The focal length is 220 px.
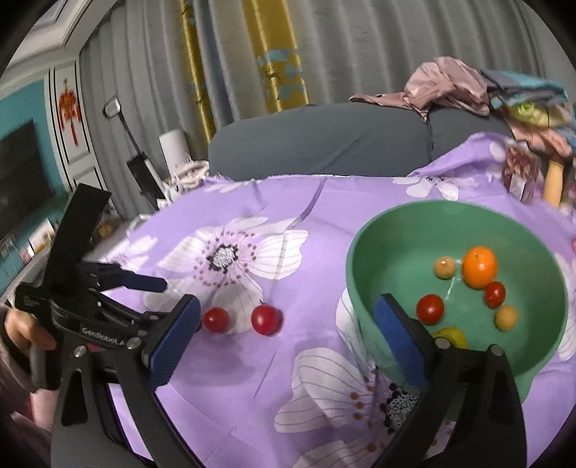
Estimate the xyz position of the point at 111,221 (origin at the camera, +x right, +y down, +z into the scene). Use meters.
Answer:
(-1.938, -0.149, 1.840)

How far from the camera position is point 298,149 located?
63.4cm

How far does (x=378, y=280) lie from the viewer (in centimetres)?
21.0

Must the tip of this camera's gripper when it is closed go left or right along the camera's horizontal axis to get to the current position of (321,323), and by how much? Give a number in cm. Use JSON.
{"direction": "right", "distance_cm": 2.6}

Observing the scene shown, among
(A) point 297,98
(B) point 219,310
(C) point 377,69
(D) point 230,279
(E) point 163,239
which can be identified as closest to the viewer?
(B) point 219,310

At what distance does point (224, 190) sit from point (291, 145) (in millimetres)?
244

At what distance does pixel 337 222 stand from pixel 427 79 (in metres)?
0.513

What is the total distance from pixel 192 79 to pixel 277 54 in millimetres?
546

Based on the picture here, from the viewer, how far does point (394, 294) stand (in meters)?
0.203

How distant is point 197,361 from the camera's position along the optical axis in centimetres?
17.9

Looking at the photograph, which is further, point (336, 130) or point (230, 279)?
point (336, 130)

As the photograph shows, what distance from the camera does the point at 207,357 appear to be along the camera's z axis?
0.185m

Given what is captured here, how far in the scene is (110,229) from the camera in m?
1.767

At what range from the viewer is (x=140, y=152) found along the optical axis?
117.7cm

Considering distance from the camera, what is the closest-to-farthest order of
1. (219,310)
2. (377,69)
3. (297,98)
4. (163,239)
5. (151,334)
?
1. (151,334)
2. (219,310)
3. (163,239)
4. (377,69)
5. (297,98)

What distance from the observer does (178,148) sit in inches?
44.69

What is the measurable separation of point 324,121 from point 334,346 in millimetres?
611

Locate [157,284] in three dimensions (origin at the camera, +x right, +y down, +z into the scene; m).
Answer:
(-0.157, 0.058, 0.225)

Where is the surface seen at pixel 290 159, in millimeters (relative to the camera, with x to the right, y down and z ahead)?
(3, -234, 652)

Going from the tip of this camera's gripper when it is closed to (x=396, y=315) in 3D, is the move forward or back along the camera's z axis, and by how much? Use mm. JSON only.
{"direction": "back", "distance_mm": 41}

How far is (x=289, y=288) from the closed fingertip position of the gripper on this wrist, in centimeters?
11.2

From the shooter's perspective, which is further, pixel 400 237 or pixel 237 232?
pixel 237 232

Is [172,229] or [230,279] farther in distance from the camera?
[172,229]

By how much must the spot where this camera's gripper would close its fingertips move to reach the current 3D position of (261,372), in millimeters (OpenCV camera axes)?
(-25, 81, 34)

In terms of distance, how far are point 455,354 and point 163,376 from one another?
11.1 centimetres

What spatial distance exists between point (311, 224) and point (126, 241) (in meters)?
0.491

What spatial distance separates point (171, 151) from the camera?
1126 millimetres
